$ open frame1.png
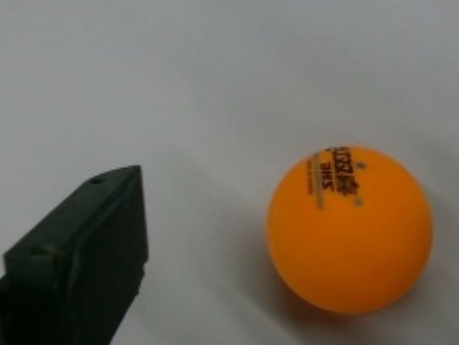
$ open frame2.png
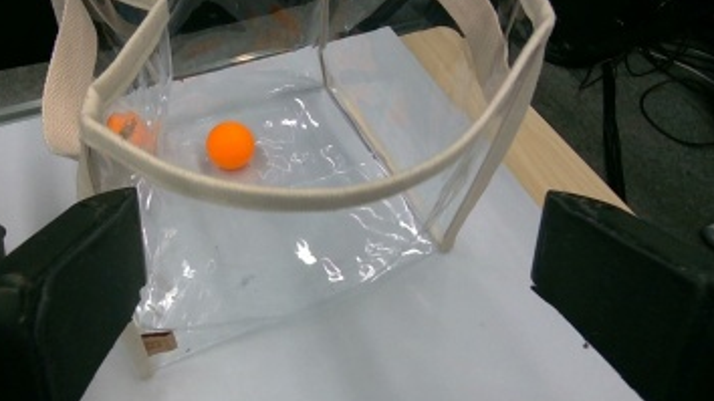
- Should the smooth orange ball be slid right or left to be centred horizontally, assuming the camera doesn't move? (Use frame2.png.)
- right
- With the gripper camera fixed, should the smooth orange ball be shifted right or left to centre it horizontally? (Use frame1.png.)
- left
